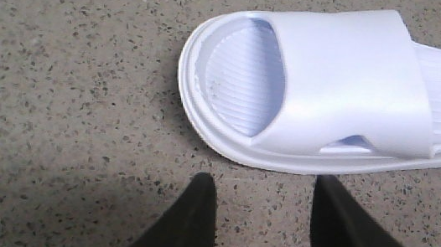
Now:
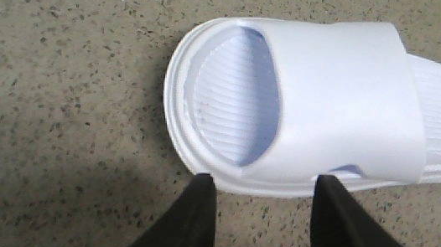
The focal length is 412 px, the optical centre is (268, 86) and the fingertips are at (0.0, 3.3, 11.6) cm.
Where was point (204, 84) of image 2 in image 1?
[216, 67]
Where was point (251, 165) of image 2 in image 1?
[260, 135]
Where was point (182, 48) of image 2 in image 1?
[194, 35]
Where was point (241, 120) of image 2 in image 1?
[252, 101]
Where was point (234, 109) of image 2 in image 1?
[245, 91]
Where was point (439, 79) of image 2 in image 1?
out of view
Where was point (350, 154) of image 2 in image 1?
[356, 126]
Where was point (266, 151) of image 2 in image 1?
[273, 122]
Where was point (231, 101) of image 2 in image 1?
[243, 84]
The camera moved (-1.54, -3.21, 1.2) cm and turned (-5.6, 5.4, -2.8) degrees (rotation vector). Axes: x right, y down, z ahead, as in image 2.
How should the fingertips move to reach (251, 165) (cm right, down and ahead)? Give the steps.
In image 1: (260, 135)
Lens distortion: small
Corrected for the turn = (260, 135) rotated by (5.6, -5.4, 2.8) degrees = (220, 93)
Parallax in y = 93 - 165 = -72 px
Pixels from centre = 93 - 86 = 7 px
Depth = (focal length * move down - pixels from centre * move ahead) / parallax = (412 * (-3.21) - 7 * 1.2) / (-72) = (-1322.52 - 8.4) / (-72) = -1330.92 / (-72) = 18.5 cm
Right of the camera = (x - centre x) * depth / focal length = (251 - 268) * 18.5 / 412 = -0.8 cm
Down from the camera = (y - centre y) * depth / focal length = (165 - 86) * 18.5 / 412 = 3.5 cm
Offset = (right, down, depth) - fingertips = (-0.8, 3.5, 18.5) - (0.0, 3.3, 11.6) = (-0.8, 0.2, 6.9) cm
Would the fingertips close on that exact spot? no
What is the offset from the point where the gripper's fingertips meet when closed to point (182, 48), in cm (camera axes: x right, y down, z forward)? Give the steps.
In image 1: (194, 35)
Lens distortion: small
Corrected for the turn = (194, 35) rotated by (5.6, -5.4, 2.8) degrees = (155, -13)
Parallax in y = -13 - 48 = -61 px
Pixels from centre = -13 - 86 = -99 px
Depth = (focal length * move down - pixels from centre * move ahead) / parallax = (412 * (-3.21) - (-99) * 1.2) / (-61) = (-1322.52 - (-118.8)) / (-61) = -1203.72 / (-61) = 19.7 cm
Right of the camera = (x - centre x) * depth / focal length = (182 - 268) * 19.7 / 412 = -4.1 cm
Down from the camera = (y - centre y) * depth / focal length = (48 - 86) * 19.7 / 412 = -1.8 cm
Offset = (right, down, depth) - fingertips = (-4.1, -1.8, 19.7) - (0.0, 3.3, 11.6) = (-4.1, -5.1, 8.1) cm
Would the fingertips close on that exact spot? no
